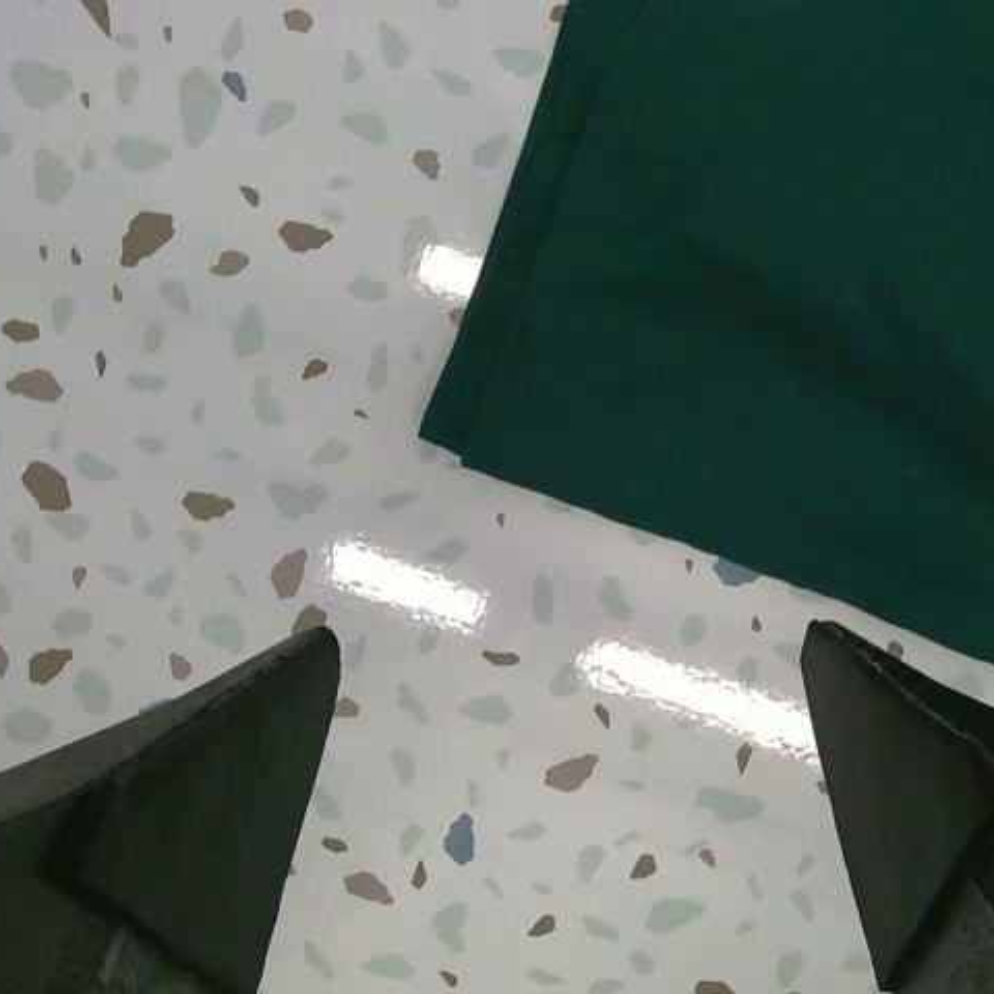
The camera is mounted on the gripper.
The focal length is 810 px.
teleop check: sideways distance from claw to the green cloth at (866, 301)? Answer: right: 98 mm
How far must the jaws travel forward to reach the level of the green cloth? Answer: 163 mm
